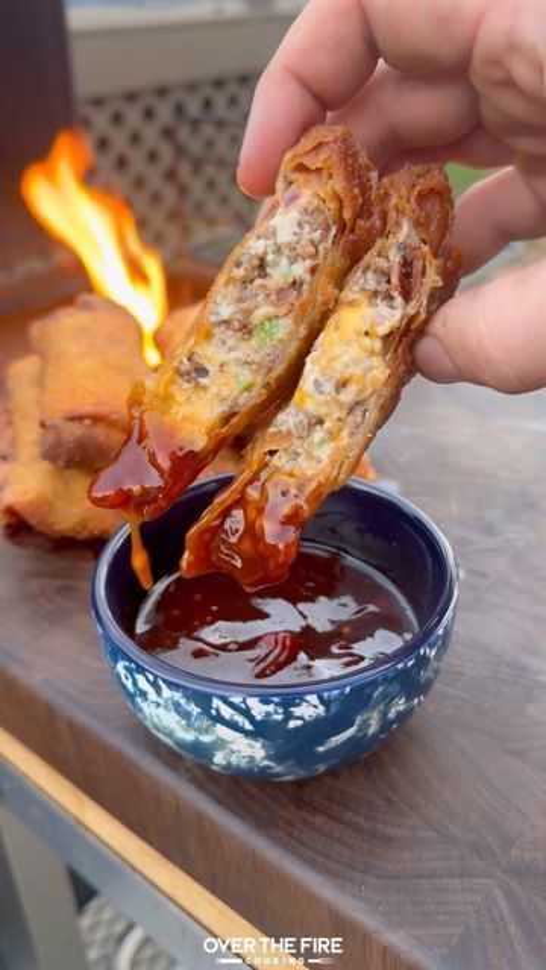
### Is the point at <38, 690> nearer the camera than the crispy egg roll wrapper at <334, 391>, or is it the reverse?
the crispy egg roll wrapper at <334, 391>

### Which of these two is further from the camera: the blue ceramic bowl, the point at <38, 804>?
the point at <38, 804>

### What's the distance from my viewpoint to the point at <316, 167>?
37.5cm

